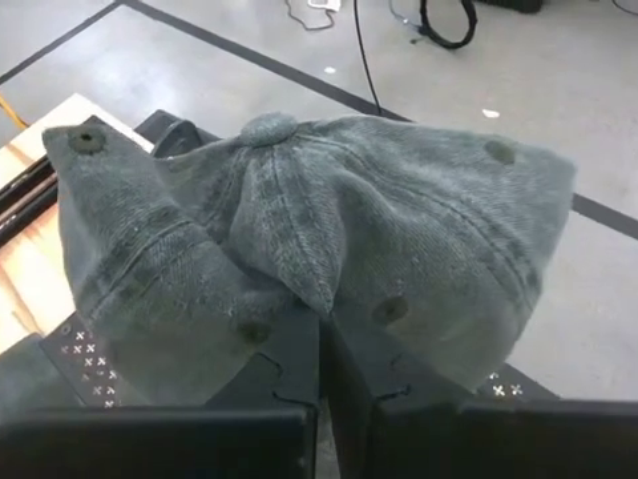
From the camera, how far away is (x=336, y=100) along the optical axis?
190.1cm

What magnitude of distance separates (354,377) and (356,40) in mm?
2271

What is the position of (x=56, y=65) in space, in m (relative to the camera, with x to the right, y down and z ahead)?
(-1.435, -0.950, 2.215)

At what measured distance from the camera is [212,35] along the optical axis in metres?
2.243

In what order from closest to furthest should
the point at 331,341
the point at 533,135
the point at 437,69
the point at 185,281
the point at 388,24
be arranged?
the point at 331,341, the point at 185,281, the point at 533,135, the point at 437,69, the point at 388,24

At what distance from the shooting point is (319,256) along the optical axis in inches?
4.22

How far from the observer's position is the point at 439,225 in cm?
12.3

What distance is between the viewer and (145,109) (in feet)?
6.457

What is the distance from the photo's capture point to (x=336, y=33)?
7.059ft

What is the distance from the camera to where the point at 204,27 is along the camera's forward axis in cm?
228.7

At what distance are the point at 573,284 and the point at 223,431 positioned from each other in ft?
5.102

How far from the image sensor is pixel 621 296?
135.3cm

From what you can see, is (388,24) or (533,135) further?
(388,24)

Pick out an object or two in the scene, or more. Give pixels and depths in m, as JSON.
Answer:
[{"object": "top button", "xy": [270, 128], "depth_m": 0.129}]

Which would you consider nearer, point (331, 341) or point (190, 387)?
point (331, 341)

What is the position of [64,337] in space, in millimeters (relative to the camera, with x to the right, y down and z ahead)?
(-207, 79, 328)

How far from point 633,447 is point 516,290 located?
0.296ft

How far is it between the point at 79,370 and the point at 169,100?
191.6 cm
